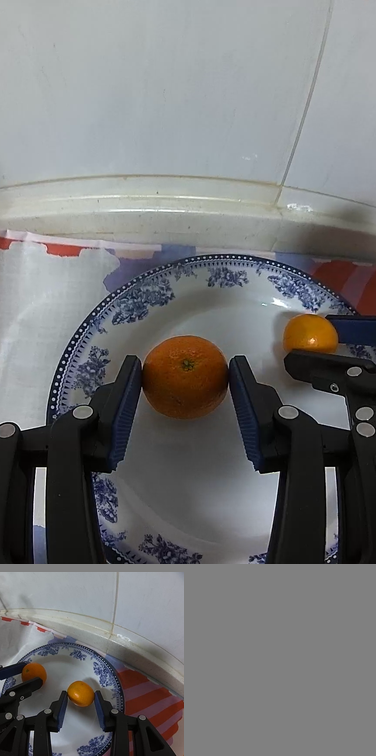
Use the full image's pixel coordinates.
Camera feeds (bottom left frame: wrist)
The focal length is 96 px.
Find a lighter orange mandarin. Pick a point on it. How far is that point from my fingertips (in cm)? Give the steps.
Where the fingertips would meet: pixel (81, 694), depth ≈ 12.9 cm
Lighter orange mandarin: pixel (80, 693), depth ≈ 10.4 cm
Ahead = object depth − fingertip depth = 10.4 − 12.9 = -2.5 cm
Right of the fingertips ≈ -0.1 cm
Down from the fingertips ≈ -0.8 cm
Total distance = √(ahead² + right² + down²) = √((-2.5)² + (-0.1)² + (-0.8)²) = 2.6 cm
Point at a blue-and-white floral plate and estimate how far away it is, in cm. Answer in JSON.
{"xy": [104, 669], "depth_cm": 14.3}
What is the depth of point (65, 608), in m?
0.144
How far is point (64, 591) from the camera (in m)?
0.112
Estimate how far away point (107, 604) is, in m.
0.100
